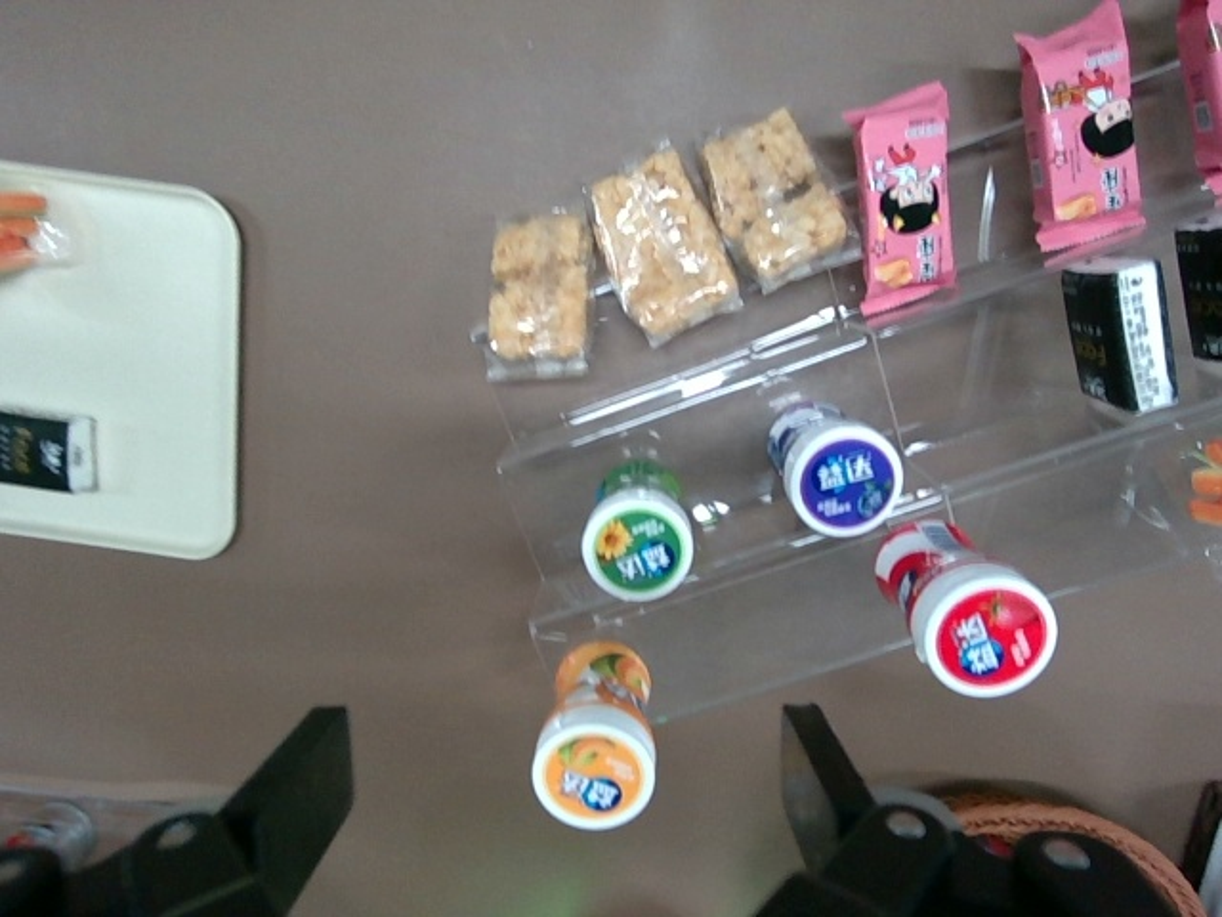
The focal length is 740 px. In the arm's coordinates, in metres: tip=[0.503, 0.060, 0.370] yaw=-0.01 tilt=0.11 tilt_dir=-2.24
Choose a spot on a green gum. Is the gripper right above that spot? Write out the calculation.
Green gum: pixel (638, 533)
Where the gripper would land: (642, 421)
Error right in the picture ≈ 0.004 m
Error up in the picture ≈ -0.028 m
Picture right, in the arm's axes = (cos(yaw), sin(yaw)) = (cos(-0.01), sin(-0.01)) = (1.000, -0.010)
Picture up, in the arm's axes = (-sin(yaw), cos(yaw)) = (0.010, 1.000)
Move = error right × picture right + error up × picture up = 0.004 × (1.000, -0.010) + (-0.028) × (0.010, 1.000) = (0.004, -0.028) m
Goal = tip + move = (0.503, 0.060) + (0.004, -0.028) = (0.507, 0.032) m
Distance to move = √(0.004² + (-0.028)²) = 0.028 m
Lined up (within 0.02 m)? 0.028 ≥ 0.02, so no
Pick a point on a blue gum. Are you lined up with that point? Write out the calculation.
Blue gum: pixel (842, 472)
Where the gripper would land: (642, 421)
Error right in the picture ≈ 0.103 m
Error up in the picture ≈ 0.002 m
Picture right, in the arm's axes = (cos(yaw), sin(yaw)) = (cos(-0.01), sin(-0.01)) = (1.000, -0.010)
Picture up, in the arm's axes = (-sin(yaw), cos(yaw)) = (0.010, 1.000)
Move = error right × picture right + error up × picture up = 0.103 × (1.000, -0.010) + 0.002 × (0.010, 1.000) = (0.103, 0.001) m
Goal = tip + move = (0.503, 0.060) + (0.103, 0.001) = (0.606, 0.061) m
Distance to move = √(0.103² + 0.001²) = 0.103 m
Lined up (within 0.02 m)? 0.103 ≥ 0.02, so no
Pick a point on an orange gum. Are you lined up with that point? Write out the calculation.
Orange gum: pixel (594, 749)
Where the gripper would land: (642, 421)
Error right in the picture ≈ -0.014 m
Error up in the picture ≈ -0.107 m
Picture right, in the arm's axes = (cos(yaw), sin(yaw)) = (cos(-0.01), sin(-0.01)) = (1.000, -0.010)
Picture up, in the arm's axes = (-sin(yaw), cos(yaw)) = (0.010, 1.000)
Move = error right × picture right + error up × picture up = -0.014 × (1.000, -0.010) + (-0.107) × (0.010, 1.000) = (-0.015, -0.107) m
Goal = tip + move = (0.503, 0.060) + (-0.015, -0.107) = (0.488, -0.047) m
Distance to move = √((-0.015)² + (-0.107)²) = 0.108 m
Lined up (within 0.02 m)? 0.108 ≥ 0.02, so no
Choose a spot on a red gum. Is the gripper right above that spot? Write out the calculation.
Red gum: pixel (972, 614)
Where the gripper would land: (642, 421)
Error right in the picture ≈ 0.144 m
Error up in the picture ≈ -0.045 m
Picture right, in the arm's axes = (cos(yaw), sin(yaw)) = (cos(-0.01), sin(-0.01)) = (1.000, -0.010)
Picture up, in the arm's axes = (-sin(yaw), cos(yaw)) = (0.010, 1.000)
Move = error right × picture right + error up × picture up = 0.144 × (1.000, -0.010) + (-0.045) × (0.010, 1.000) = (0.144, -0.046) m
Goal = tip + move = (0.503, 0.060) + (0.144, -0.046) = (0.647, 0.014) m
Distance to move = √(0.144² + (-0.046)²) = 0.151 m
Lined up (within 0.02 m)? 0.151 ≥ 0.02, so no
